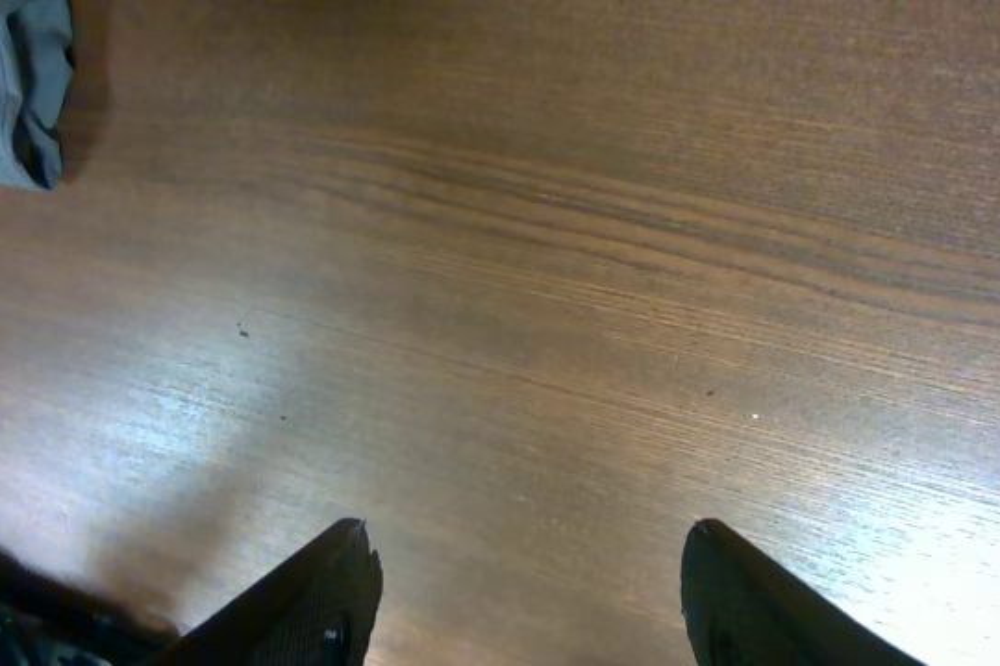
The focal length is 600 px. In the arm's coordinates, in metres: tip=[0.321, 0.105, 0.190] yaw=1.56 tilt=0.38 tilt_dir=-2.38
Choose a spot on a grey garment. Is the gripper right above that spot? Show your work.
Grey garment: pixel (2, 36)
Going straight down, the gripper lands at: (642, 343)
Gap right in the image ≈ -0.334 m
Gap up in the image ≈ 0.151 m
Image right, in the arm's axes = (cos(yaw), sin(yaw)) = (cos(1.56), sin(1.56)) = (0.011, 1.000)
Image up, in the arm's axes = (-sin(yaw), cos(yaw)) = (-1.000, 0.011)
Move = gap right × image right + gap up × image up = -0.334 × (0.011, 1.000) + 0.151 × (-1.000, 0.011) = (-0.155, -0.332) m
New position = tip + move = (0.321, 0.105) + (-0.155, -0.332) = (0.166, -0.227) m
Distance to move = √((-0.155)² + (-0.332)²) = 0.366 m
Lined up (within 0.02 m)? 0.366 ≥ 0.02, so no
